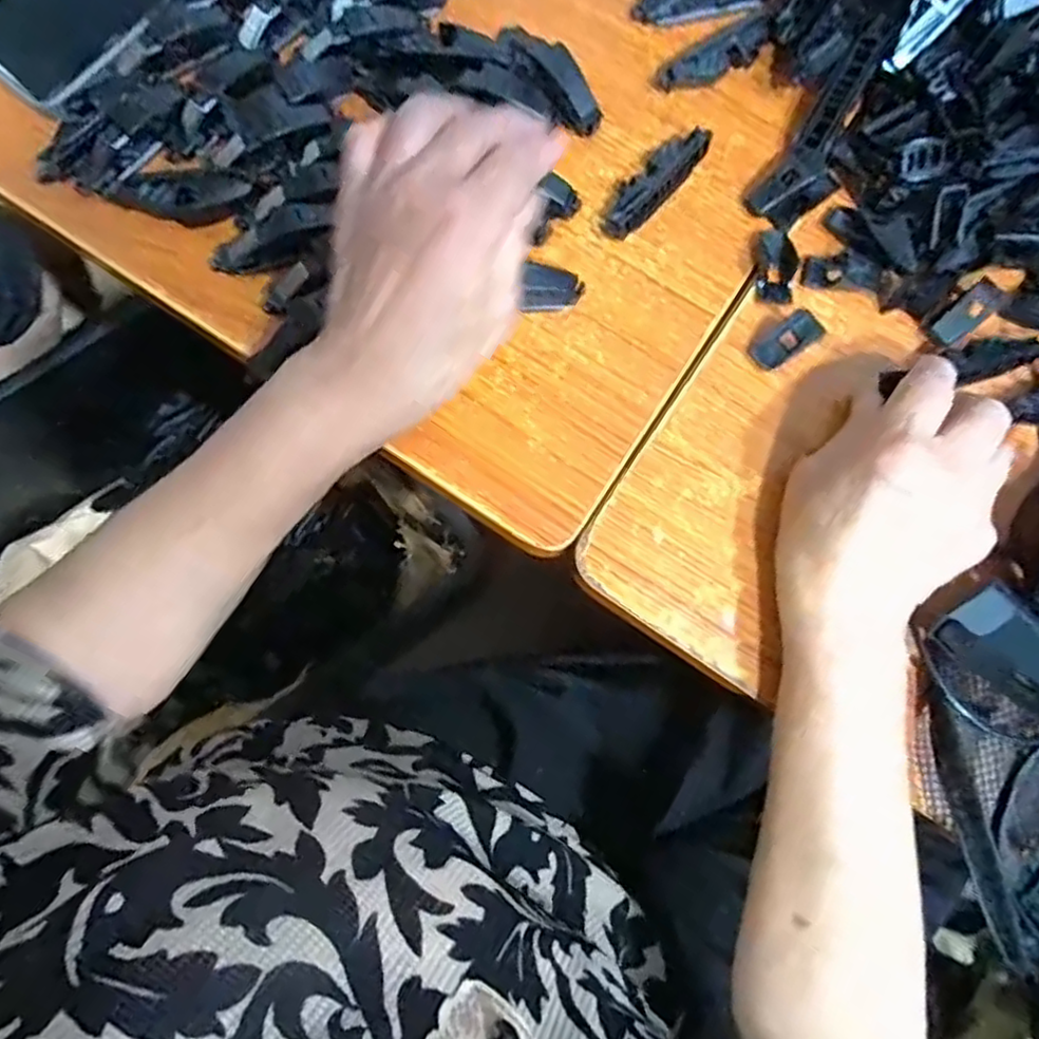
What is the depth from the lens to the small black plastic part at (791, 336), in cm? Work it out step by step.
Edges: (750, 359), (814, 316)
Real size across the view ≈ 4.1 cm
Size in the image = √((814 - 750)² + (359 - 316)²) = 77 px
Focal length ≈ 700 px
Depth = focal length · real size / size in the image = 700 · 4.1 / 77 = 37.3 cm
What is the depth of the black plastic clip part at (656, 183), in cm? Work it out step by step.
Edges: (705, 129), (603, 233)
Real size across the view ≈ 7.9 cm
Size in the image = √((705 - 603)² + (233 - 129)²) = 146 px
Depth = focal length · real size / size in the image = 700 · 7.9 / 146 = 37.9 cm
